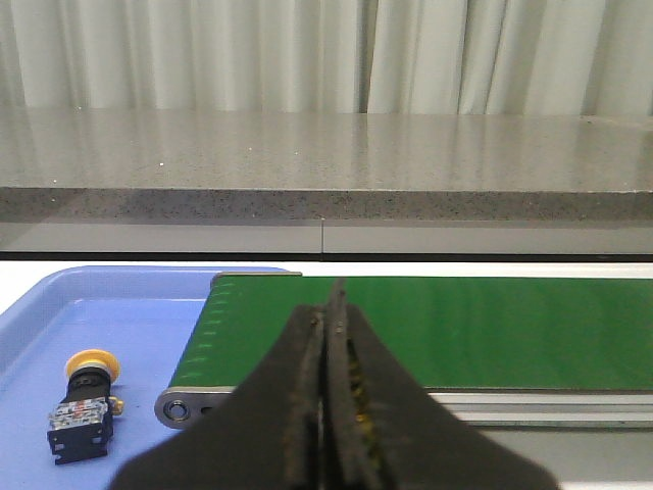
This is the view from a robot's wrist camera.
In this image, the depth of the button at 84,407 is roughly 13.4 inches.
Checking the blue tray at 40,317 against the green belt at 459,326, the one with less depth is the green belt.
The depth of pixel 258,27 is 42.5 inches.
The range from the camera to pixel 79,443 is 12.9 inches.
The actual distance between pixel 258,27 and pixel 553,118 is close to 26.5 inches.
